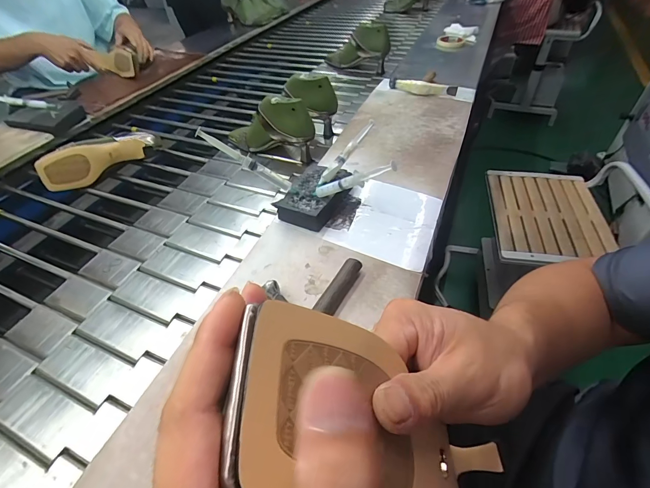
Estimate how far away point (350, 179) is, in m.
0.482
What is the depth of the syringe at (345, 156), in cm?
56.2
